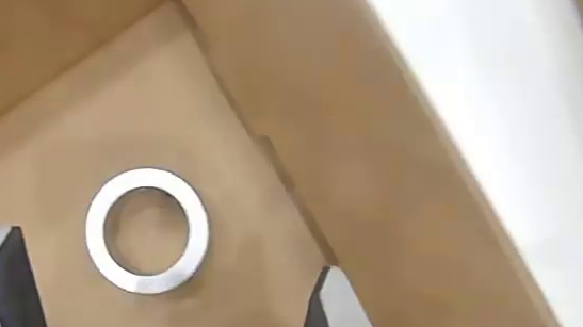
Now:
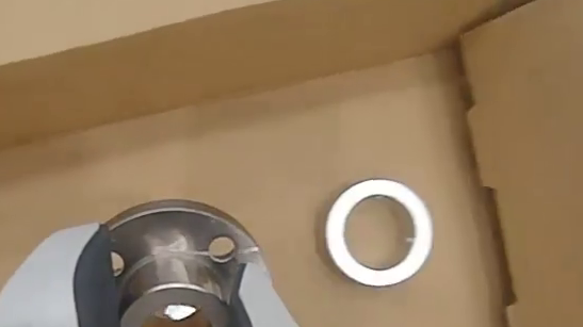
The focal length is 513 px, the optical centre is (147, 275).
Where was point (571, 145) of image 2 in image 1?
[299, 57]
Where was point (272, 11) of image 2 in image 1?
out of view
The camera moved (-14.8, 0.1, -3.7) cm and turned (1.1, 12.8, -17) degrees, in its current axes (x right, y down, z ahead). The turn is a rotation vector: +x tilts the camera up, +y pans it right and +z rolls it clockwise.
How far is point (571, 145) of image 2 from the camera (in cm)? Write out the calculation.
Match in image 1: (299, 57)
Lens distortion: too large to triangulate
Depth: about 20.4 cm
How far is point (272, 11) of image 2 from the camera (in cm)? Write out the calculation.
Match in image 1: out of view, so can't triangulate
Depth: about 18.2 cm
